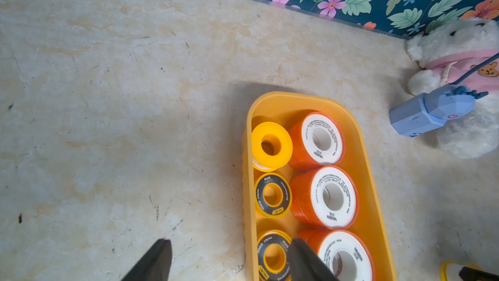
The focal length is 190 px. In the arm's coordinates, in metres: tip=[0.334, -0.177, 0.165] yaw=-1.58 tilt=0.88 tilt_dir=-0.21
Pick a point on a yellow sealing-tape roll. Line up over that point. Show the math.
Yellow sealing-tape roll: pixel (270, 137)
Spot straight below the gripper: (204, 232)
Gap right in the image: about 0.078 m
Gap up in the image: about 0.110 m
Image right, in the arm's axes = (cos(yaw), sin(yaw)) = (cos(-1.58), sin(-1.58)) = (-0.009, -1.000)
Image up, in the arm's axes = (-sin(yaw), cos(yaw)) = (1.000, -0.009)
Move = gap right * image right + gap up * image up = 0.078 * (-0.009, -1.000) + 0.110 * (1.000, -0.009) = (0.109, -0.079) m
Target = tip + move = (0.334, -0.177) + (0.109, -0.079) = (0.443, -0.256) m
Distance to move = sqrt(0.109^2 + (-0.079)^2) = 0.135 m
Already lined up (within 0.02 m)? 0.135 >= 0.02, so no
